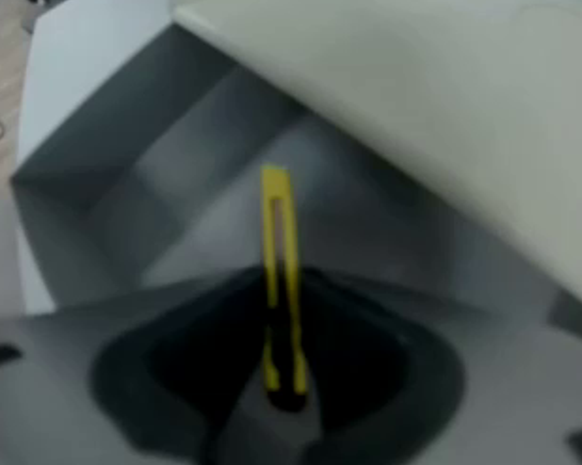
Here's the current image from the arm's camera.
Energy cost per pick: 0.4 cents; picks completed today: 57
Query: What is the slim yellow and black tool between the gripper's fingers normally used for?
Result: Cutting things
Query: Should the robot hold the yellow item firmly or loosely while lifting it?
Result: Firmly
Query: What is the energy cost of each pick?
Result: 0.4 cents
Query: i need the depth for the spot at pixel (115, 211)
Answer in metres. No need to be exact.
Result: 0.14
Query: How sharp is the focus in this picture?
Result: Rather soft and blurry
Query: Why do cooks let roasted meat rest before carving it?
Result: Resting helps the meat hold on to its juices when it is sliced.
